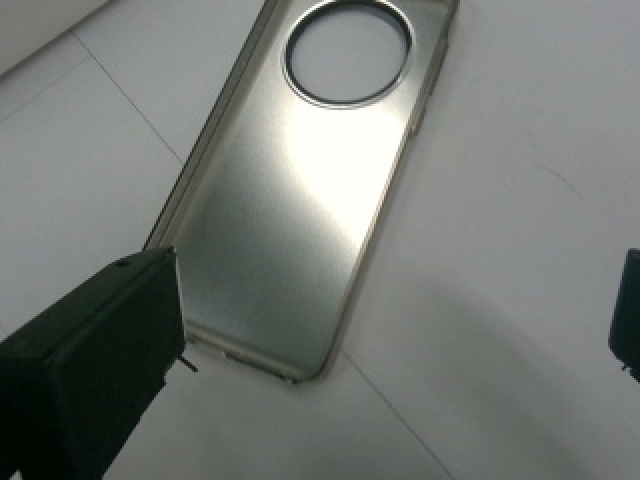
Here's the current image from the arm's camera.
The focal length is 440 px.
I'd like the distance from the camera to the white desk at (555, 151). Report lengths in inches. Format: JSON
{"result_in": 6.0}
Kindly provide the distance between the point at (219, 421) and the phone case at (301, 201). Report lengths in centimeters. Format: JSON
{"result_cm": 8.2}
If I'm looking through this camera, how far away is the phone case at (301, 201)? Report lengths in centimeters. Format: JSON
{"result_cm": 16.6}
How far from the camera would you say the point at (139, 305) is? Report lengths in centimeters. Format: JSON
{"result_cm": 7.6}
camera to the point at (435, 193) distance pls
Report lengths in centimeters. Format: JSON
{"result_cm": 15.7}
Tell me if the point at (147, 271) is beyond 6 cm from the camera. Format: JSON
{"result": true}
